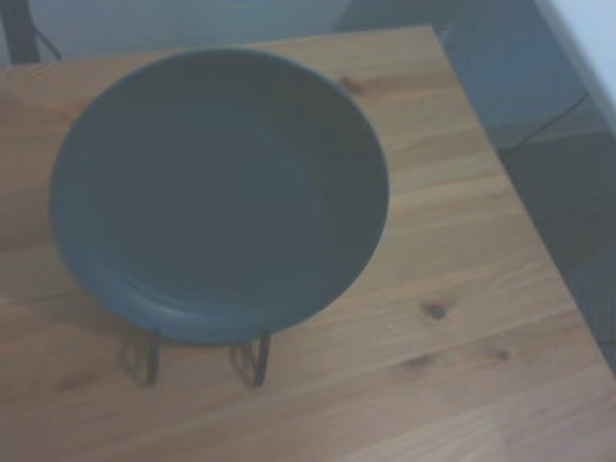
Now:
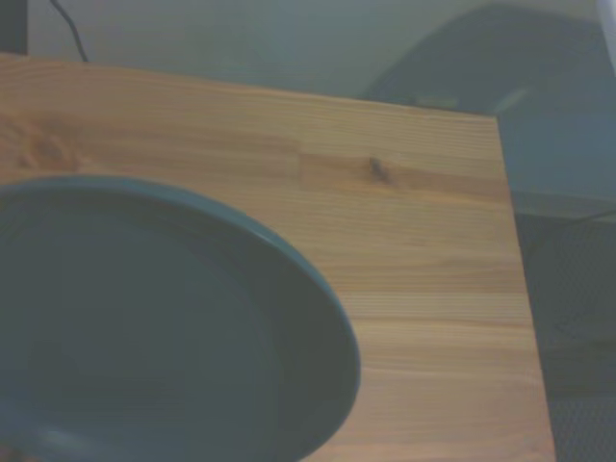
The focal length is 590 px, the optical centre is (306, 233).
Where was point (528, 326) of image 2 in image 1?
[501, 173]
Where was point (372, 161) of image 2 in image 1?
[344, 80]
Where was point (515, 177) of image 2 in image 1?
hidden
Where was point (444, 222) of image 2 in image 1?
[413, 112]
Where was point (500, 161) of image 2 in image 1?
[443, 58]
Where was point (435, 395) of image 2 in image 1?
[444, 236]
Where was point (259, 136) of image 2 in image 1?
hidden
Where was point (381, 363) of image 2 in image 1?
[395, 223]
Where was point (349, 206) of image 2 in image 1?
hidden
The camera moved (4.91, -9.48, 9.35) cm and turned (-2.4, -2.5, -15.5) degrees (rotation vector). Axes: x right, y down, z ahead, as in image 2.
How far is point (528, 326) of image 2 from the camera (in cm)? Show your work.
Match in image 1: (501, 173)
Lens distortion: small
With the camera's turn undone = (501, 173) rotated by (2.4, 2.5, 15.5) degrees = (543, 206)
Shift in y = 206 - 326 = -120 px
Pixels from centre = 206 - 233 = -27 px
Depth = (focal length * move down - pixels from centre * move ahead) / shift = (590 * (-9.48) - (-27) * 9.35) / (-120) = (-5593.2 - (-252.45)) / (-120) = -5340.75 / (-120) = 44.5 cm
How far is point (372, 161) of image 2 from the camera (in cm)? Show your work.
Match in image 1: (344, 80)
Lens distortion: small
With the camera's turn undone = (344, 80) rotated by (2.4, 2.5, 15.5) degrees = (414, 72)
Shift in y = 72 - 161 = -89 px
Pixels from centre = 72 - 233 = -161 px
Depth = (focal length * move down - pixels from centre * move ahead) / shift = (590 * (-9.48) - (-161) * 9.35) / (-89) = (-5593.2 - (-1505.35)) / (-89) = -4087.85 / (-89) = 45.9 cm
